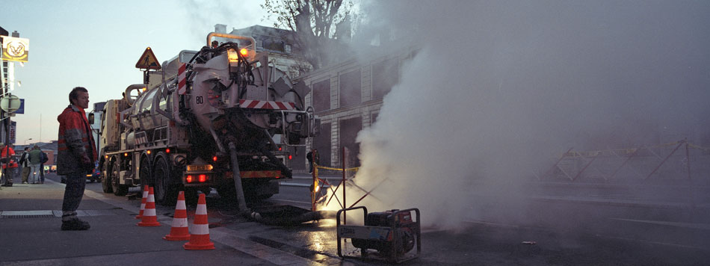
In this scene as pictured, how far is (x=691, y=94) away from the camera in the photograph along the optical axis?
20.2ft

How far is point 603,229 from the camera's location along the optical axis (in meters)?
7.05

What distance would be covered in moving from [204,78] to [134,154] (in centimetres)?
441

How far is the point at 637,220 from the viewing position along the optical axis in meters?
7.93

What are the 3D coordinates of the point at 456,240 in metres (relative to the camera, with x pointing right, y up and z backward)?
(1.19, -1.27, -6.22)

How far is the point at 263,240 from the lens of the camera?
21.7ft

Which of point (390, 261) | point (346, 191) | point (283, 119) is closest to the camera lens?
point (390, 261)

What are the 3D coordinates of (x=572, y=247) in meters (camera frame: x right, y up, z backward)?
(2.31, -1.22, -5.64)

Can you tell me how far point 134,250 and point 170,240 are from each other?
2.41ft

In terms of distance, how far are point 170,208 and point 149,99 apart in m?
2.77

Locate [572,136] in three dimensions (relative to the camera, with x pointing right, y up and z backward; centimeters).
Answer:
(322, -5, -782)

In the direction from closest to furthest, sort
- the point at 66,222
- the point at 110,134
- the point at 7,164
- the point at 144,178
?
the point at 66,222 → the point at 144,178 → the point at 110,134 → the point at 7,164

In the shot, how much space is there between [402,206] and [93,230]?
4.14 meters

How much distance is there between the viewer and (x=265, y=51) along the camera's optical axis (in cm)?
1002

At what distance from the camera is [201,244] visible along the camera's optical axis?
223 inches

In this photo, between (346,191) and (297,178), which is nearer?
(346,191)

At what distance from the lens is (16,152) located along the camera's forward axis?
68.0 meters

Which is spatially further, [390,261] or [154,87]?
[154,87]

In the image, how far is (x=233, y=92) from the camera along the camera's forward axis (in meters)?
9.69

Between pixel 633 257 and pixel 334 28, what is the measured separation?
6.92 meters

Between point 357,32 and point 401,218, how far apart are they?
467 cm

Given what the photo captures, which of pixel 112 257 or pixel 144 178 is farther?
pixel 144 178

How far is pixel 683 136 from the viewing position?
25.5ft
